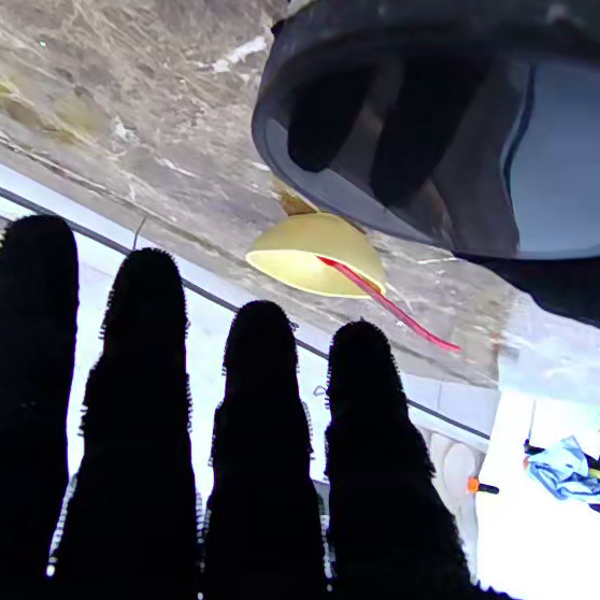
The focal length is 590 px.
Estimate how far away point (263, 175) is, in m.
0.377
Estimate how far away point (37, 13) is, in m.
0.274
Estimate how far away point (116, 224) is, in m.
0.585
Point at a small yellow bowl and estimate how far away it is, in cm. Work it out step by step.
Position in the image: (314, 236)
Edge pixels: (257, 239), (383, 267)
Size in pixels = sqrt((383 - 257)**2 + (267 - 239)**2) = 129 px
Real size ~ 8.9 cm
Distance = focal length * real size / size in pixels = 590 * 8.9 / 129 = 40.7 cm
